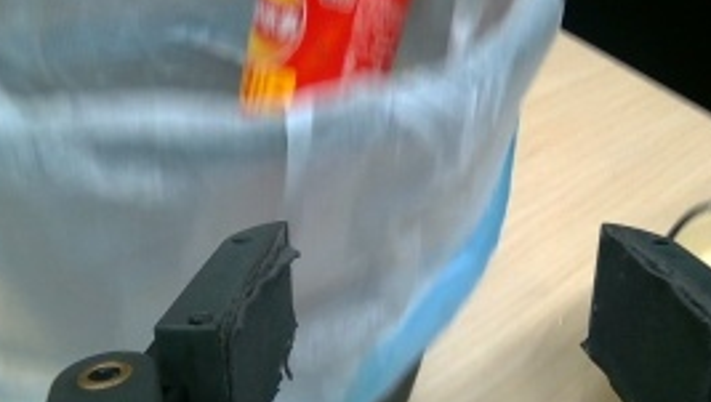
Operator: What's the camera depth reading for point (54, 81) (meters)? Leave out the unit.
Robot: 0.287
Operator: Tell me how far into the scene point (704, 126) sits, measured from the camera. Answer in meters. Leave out the unit.
Robot: 0.595
Operator: If you measured from the camera, would point (592, 240) or point (310, 230) be closer?
Robot: point (310, 230)
Operator: How far off is point (691, 182) from whoever took this picture (meters)? Leave out the unit.
Robot: 0.529
Operator: How far off is point (592, 240) from point (54, 81) (meters)? Leave out the unit.
Robot: 0.398
Operator: Of the two, point (89, 147) and point (645, 91), which one is farther back?
Robot: point (645, 91)
